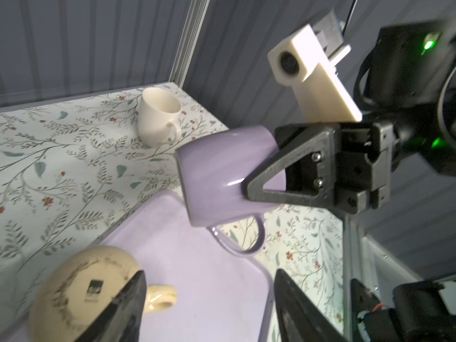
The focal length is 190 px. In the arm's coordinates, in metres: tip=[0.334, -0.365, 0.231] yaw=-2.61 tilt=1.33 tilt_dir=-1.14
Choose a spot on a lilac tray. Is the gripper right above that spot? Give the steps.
Lilac tray: pixel (221, 309)
Going straight down, the gripper lands: below the picture
Error right in the picture: about 0.112 m
Error up in the picture: about 0.050 m
Picture right, in the arm's axes = (cos(yaw), sin(yaw)) = (cos(-2.61), sin(-2.61)) = (-0.862, -0.507)
Picture up, in the arm's axes = (-sin(yaw), cos(yaw)) = (0.507, -0.862)
Move = error right * picture right + error up * picture up = 0.112 * (-0.862, -0.507) + 0.050 * (0.507, -0.862) = (-0.071, -0.100) m
Target = tip + move = (0.334, -0.365) + (-0.071, -0.100) = (0.263, -0.465) m
Length of the move = sqrt((-0.071)^2 + (-0.100)^2) = 0.123 m
Lined up (within 0.02 m)? 0.123 >= 0.02, so no
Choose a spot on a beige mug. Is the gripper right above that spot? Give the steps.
Beige mug: pixel (153, 122)
Going straight down, the gripper lands: below the picture
Error right in the picture: about -0.065 m
Error up in the picture: about 0.307 m
Picture right, in the arm's axes = (cos(yaw), sin(yaw)) = (cos(-2.61), sin(-2.61)) = (-0.862, -0.507)
Picture up, in the arm's axes = (-sin(yaw), cos(yaw)) = (0.507, -0.862)
Move = error right * picture right + error up * picture up = -0.065 * (-0.862, -0.507) + 0.307 * (0.507, -0.862) = (0.212, -0.232) m
Target = tip + move = (0.334, -0.365) + (0.212, -0.232) = (0.546, -0.597) m
Length of the move = sqrt(0.212^2 + (-0.232)^2) = 0.314 m
Lined up (within 0.02 m)? 0.314 >= 0.02, so no
